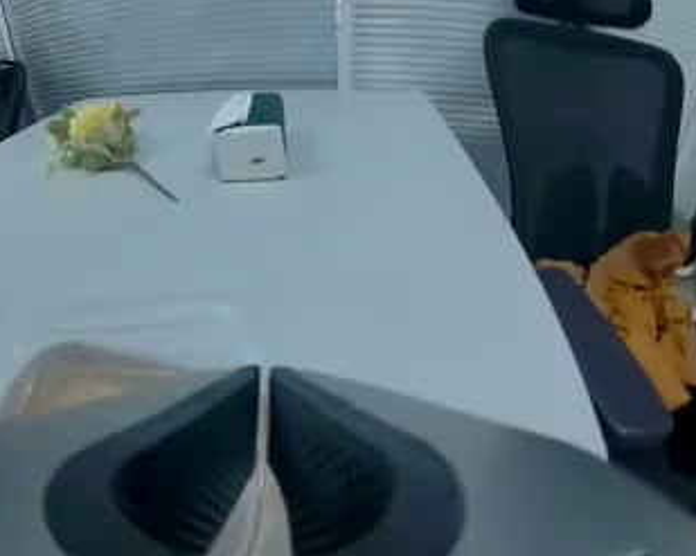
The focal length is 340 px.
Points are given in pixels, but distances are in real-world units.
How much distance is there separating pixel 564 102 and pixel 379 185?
18.39 inches

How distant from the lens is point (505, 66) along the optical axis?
21.23 inches

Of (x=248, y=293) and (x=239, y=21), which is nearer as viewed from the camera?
(x=248, y=293)

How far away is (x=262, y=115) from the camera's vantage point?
38.1 centimetres

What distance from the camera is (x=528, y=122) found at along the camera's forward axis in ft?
1.893

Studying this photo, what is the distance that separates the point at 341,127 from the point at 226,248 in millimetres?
365

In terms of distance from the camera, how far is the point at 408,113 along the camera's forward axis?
64.0 centimetres

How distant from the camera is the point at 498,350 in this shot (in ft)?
0.881

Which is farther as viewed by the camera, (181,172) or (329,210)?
(181,172)

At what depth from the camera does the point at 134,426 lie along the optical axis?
0.215ft

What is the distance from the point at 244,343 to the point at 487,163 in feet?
2.948

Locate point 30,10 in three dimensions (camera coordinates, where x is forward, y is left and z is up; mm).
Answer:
(517, 924, 768)

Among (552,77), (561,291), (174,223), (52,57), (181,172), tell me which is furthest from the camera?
(52,57)

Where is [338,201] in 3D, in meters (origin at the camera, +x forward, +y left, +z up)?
(0.396, 0.009, 0.089)

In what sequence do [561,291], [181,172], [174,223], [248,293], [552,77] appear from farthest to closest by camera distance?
[552,77] → [181,172] → [561,291] → [174,223] → [248,293]

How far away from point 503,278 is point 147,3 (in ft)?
3.193

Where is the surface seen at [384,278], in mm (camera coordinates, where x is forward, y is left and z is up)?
(313, -32, 0)

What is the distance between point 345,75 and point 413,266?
63.4 cm

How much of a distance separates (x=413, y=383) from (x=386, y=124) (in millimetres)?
490

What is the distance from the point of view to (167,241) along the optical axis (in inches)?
12.53

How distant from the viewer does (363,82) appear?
0.764 meters

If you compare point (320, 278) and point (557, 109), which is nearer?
point (320, 278)

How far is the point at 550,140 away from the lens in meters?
0.594
